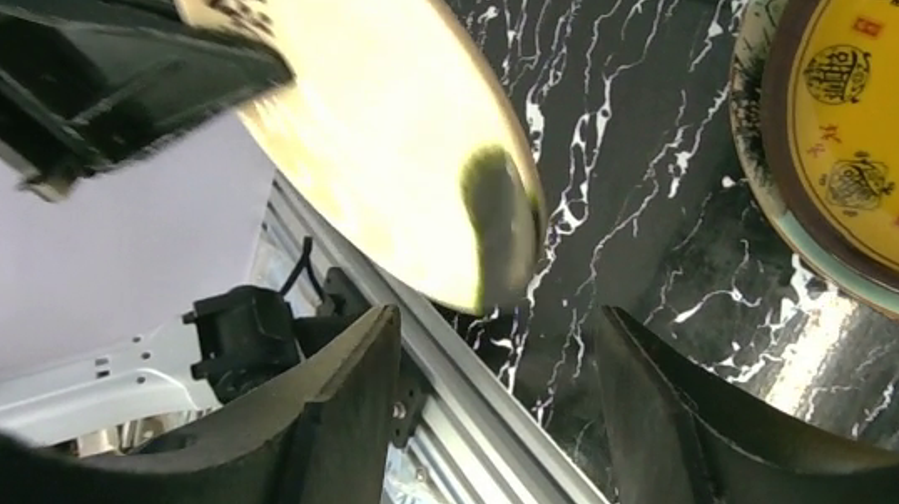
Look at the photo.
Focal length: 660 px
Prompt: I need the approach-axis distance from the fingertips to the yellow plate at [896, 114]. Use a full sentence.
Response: Along the tool axis, the yellow plate at [896, 114] sits beyond the tool tip by 3.9 inches.

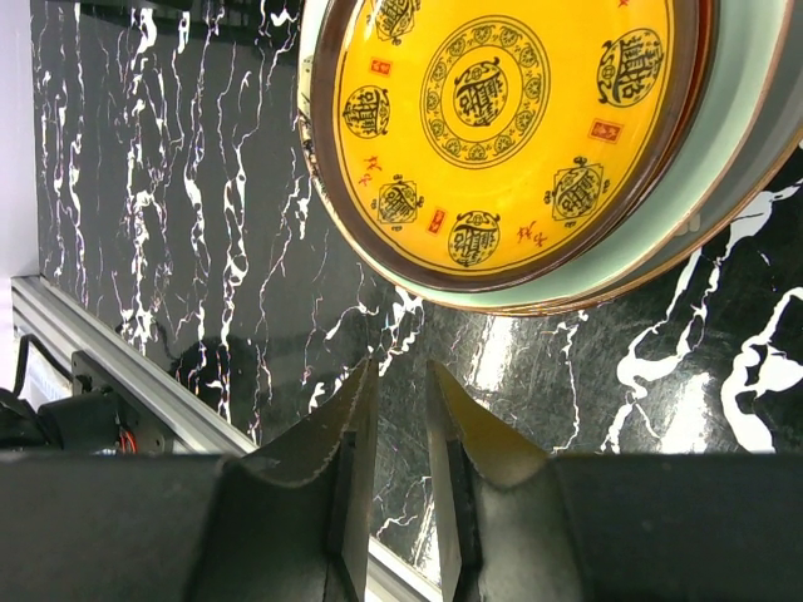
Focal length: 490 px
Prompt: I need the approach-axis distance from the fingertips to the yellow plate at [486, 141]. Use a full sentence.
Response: Along the tool axis, the yellow plate at [486, 141] sits beyond the tool tip by 3.4 inches.

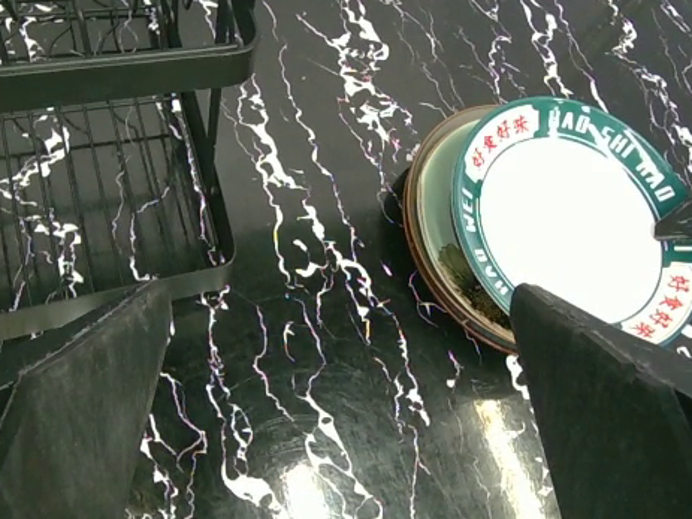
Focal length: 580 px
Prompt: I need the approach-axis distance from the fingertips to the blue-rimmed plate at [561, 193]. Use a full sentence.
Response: Along the tool axis, the blue-rimmed plate at [561, 193] sits beyond the tool tip by 8.8 inches.

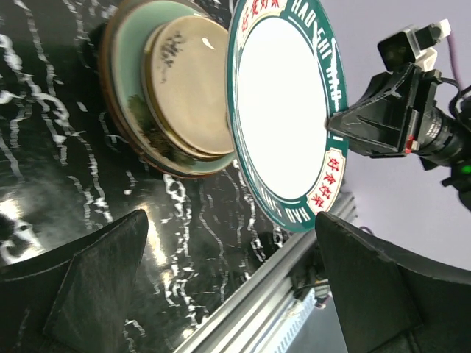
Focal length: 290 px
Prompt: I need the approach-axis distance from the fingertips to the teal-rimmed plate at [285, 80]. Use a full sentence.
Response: Along the tool axis, the teal-rimmed plate at [285, 80] sits beyond the tool tip by 5.5 inches.

